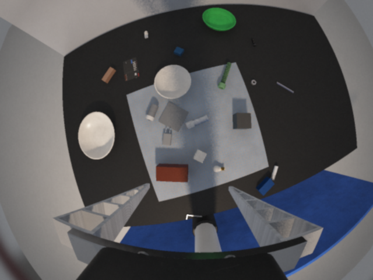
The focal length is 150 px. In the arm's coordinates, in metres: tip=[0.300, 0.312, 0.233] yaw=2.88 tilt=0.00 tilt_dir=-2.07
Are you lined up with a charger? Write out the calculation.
Charger: pixel (166, 138)
Spot straight below the gripper: (190, 154)
Gap right in the image ≈ -0.072 m
Gap up in the image ≈ 0.050 m
Image right, in the arm's axes = (cos(yaw), sin(yaw)) = (cos(2.88), sin(2.88)) = (-0.966, 0.259)
Image up, in the arm's axes = (-sin(yaw), cos(yaw)) = (-0.259, -0.966)
Move = gap right * image right + gap up * image up = -0.072 * (-0.966, 0.259) + 0.050 * (-0.259, -0.966) = (0.057, -0.067) m
Goal = tip + move = (0.300, 0.312) + (0.057, -0.067) = (0.357, 0.245) m
Length of the move = sqrt(0.057^2 + (-0.067)^2) = 0.088 m
Lined up (within 0.02 m)? 0.088 >= 0.02, so no
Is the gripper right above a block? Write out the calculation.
Block: pixel (172, 172)
Spot straight below the gripper: (190, 154)
Gap right in the image ≈ -0.049 m
Gap up in the image ≈ -0.047 m
Image right, in the arm's axes = (cos(yaw), sin(yaw)) = (cos(2.88), sin(2.88)) = (-0.966, 0.259)
Image up, in the arm's axes = (-sin(yaw), cos(yaw)) = (-0.259, -0.966)
Move = gap right * image right + gap up * image up = -0.049 * (-0.966, 0.259) + (-0.047) * (-0.259, -0.966) = (0.060, 0.033) m
Goal = tip + move = (0.300, 0.312) + (0.060, 0.033) = (0.360, 0.345) m
Length of the move = sqrt(0.060^2 + 0.033^2) = 0.068 m
Lined up (within 0.02 m)? 0.068 >= 0.02, so no
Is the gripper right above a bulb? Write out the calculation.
Bulb: pixel (218, 168)
Spot straight below the gripper: (190, 154)
Gap right in the image ≈ 0.088 m
Gap up in the image ≈ -0.039 m
Image right, in the arm's axes = (cos(yaw), sin(yaw)) = (cos(2.88), sin(2.88)) = (-0.966, 0.259)
Image up, in the arm's axes = (-sin(yaw), cos(yaw)) = (-0.259, -0.966)
Move = gap right * image right + gap up * image up = 0.088 * (-0.966, 0.259) + (-0.039) * (-0.259, -0.966) = (-0.075, 0.060) m
Goal = tip + move = (0.300, 0.312) + (-0.075, 0.060) = (0.225, 0.372) m
Length of the move = sqrt((-0.075)^2 + 0.060^2) = 0.096 m
Lined up (within 0.02 m)? 0.096 >= 0.02, so no
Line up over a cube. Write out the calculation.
Cube: pixel (200, 156)
Spot straight below the gripper: (190, 154)
Gap right in the image ≈ 0.030 m
Gap up in the image ≈ 0.002 m
Image right, in the arm's axes = (cos(yaw), sin(yaw)) = (cos(2.88), sin(2.88)) = (-0.966, 0.259)
Image up, in the arm's axes = (-sin(yaw), cos(yaw)) = (-0.259, -0.966)
Move = gap right * image right + gap up * image up = 0.030 * (-0.966, 0.259) + 0.002 * (-0.259, -0.966) = (-0.029, 0.006) m
Goal = tip + move = (0.300, 0.312) + (-0.029, 0.006) = (0.271, 0.318) m
Length of the move = sqrt((-0.029)^2 + 0.006^2) = 0.030 m
Lined up already (within 0.02 m)? 0.030 >= 0.02, so no
